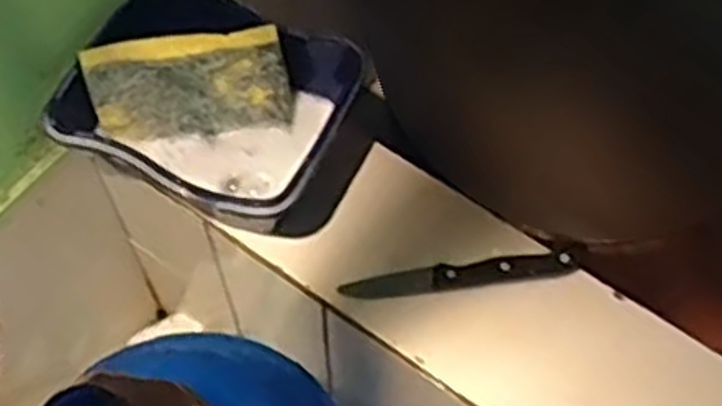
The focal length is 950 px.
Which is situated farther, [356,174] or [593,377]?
[356,174]

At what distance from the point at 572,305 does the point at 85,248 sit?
2.062 ft

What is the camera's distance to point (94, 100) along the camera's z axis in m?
0.701

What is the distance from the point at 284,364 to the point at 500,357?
151mm

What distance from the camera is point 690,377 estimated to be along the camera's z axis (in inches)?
26.00

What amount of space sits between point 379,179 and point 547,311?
166mm

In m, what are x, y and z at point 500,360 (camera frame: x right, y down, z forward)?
(0.097, 0.111, 0.668)

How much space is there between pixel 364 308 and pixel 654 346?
0.206m

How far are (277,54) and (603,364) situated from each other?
0.322m

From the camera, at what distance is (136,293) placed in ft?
3.563

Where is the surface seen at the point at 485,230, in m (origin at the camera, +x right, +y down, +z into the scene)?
(0.095, 0.021, 0.726)

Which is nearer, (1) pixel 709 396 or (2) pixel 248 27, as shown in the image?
(1) pixel 709 396

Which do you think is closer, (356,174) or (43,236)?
(356,174)

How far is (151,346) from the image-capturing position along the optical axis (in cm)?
67.6

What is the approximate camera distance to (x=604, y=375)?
0.662m

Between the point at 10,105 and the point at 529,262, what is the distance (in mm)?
399

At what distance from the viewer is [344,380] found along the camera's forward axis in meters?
0.859

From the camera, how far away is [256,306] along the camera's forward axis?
1.012 metres

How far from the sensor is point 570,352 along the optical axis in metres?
0.667

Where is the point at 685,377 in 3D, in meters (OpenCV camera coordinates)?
(0.224, 0.121, 0.661)

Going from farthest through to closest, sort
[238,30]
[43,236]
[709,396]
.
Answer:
[43,236]
[238,30]
[709,396]

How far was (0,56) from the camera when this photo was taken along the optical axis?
0.661 m

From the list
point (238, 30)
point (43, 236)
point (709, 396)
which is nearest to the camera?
point (709, 396)
